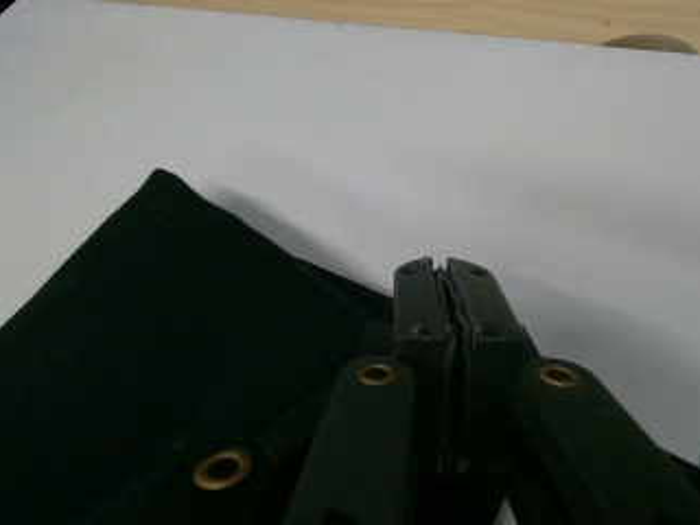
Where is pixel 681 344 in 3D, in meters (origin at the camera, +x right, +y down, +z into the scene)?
(0.086, 0.021, 0.116)

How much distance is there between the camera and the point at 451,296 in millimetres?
94

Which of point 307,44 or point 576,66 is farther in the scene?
point 307,44

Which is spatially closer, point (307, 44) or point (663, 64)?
point (663, 64)

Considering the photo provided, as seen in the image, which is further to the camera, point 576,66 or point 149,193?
point 149,193

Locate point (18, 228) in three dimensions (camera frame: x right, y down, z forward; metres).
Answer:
(-0.176, -0.018, 0.269)

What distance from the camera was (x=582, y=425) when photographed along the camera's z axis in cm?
5.9

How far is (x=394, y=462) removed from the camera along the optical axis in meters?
0.055

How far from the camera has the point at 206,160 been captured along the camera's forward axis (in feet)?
0.779

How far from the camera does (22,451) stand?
175 mm

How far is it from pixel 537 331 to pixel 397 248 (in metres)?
0.056

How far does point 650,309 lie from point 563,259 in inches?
1.11

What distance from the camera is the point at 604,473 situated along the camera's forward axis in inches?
1.99

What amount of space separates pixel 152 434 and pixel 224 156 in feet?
0.427

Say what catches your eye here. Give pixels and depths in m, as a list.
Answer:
- cloth (125, 362): 0.174 m

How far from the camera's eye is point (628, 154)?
0.151 meters

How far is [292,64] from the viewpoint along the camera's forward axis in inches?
10.04

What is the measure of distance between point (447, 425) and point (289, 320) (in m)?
0.086
